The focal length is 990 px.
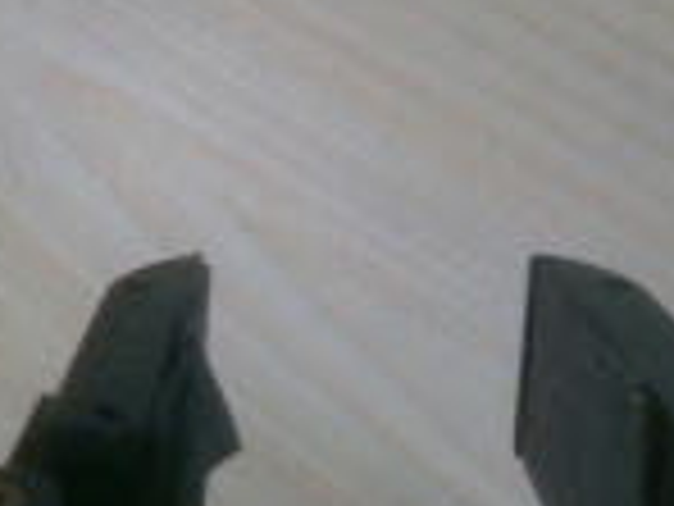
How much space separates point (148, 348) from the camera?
8.2cm

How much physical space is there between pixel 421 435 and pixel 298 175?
5.0 centimetres

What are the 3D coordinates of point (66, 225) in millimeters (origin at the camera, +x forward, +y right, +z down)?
(175, -49, -5)

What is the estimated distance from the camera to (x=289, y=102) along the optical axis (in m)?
0.181

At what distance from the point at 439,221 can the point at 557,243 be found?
0.067 ft

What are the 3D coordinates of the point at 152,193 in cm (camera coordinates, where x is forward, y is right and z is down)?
(17.7, -3.3, -1.1)

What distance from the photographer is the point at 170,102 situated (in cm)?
18.2

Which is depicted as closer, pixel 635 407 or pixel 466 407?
pixel 635 407

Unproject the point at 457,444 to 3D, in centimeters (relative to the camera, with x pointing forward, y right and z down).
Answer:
(16.2, 1.9, 3.1)

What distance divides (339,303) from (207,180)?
0.033 metres

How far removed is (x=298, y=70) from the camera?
183mm

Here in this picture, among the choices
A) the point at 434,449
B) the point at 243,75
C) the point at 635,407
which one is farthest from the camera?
the point at 243,75

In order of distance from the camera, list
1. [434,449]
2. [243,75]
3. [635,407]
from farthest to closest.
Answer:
1. [243,75]
2. [434,449]
3. [635,407]

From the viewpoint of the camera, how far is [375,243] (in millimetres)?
173

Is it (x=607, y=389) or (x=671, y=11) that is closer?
(x=607, y=389)

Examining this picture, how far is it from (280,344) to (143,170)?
4.1 centimetres

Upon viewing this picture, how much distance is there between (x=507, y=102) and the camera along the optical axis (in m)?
0.179

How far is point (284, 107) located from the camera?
7.12 inches

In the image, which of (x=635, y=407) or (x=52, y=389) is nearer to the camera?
(x=635, y=407)

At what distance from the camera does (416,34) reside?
18.4cm

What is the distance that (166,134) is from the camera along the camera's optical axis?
180 millimetres

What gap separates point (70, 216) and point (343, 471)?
0.217 feet

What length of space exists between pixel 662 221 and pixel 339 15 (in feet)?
0.225
